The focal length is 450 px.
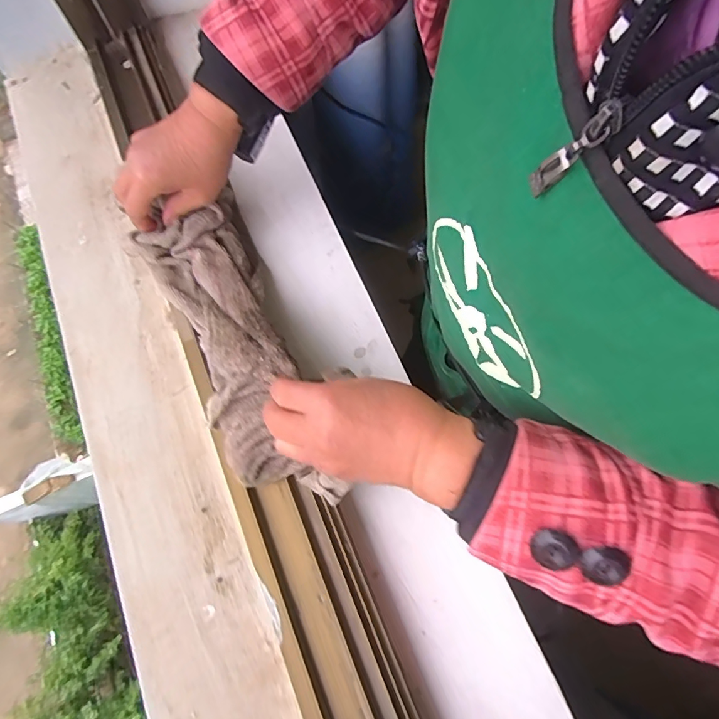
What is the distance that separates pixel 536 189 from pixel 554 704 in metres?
0.36

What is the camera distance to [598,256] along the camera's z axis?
154 mm

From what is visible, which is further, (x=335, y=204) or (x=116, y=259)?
(x=335, y=204)

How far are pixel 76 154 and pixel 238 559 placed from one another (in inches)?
18.82

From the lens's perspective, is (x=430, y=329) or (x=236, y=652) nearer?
(x=236, y=652)

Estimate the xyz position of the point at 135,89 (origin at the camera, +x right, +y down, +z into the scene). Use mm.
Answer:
(-262, -315, 527)

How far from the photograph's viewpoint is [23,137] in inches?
20.29

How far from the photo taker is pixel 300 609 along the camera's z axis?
0.34 metres

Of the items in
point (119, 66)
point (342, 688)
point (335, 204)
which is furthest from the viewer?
point (335, 204)

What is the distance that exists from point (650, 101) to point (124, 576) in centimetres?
43.8

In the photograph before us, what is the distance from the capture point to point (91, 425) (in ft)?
1.32

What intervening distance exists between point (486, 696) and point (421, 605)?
75 mm

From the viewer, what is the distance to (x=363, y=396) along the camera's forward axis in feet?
0.91

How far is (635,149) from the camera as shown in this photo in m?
0.13

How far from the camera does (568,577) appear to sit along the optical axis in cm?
24.2

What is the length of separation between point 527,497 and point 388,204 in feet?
2.69

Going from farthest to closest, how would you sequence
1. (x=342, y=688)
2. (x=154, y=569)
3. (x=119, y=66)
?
(x=119, y=66) → (x=154, y=569) → (x=342, y=688)

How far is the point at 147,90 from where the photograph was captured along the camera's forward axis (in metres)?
0.52

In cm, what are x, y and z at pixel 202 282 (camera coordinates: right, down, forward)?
(-14.0, -6.9, 40.4)

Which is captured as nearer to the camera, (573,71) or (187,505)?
(573,71)

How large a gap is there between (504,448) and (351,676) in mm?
212

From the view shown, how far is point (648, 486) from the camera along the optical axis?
0.801ft

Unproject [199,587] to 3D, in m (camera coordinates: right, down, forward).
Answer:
(-0.128, 0.182, 0.360)
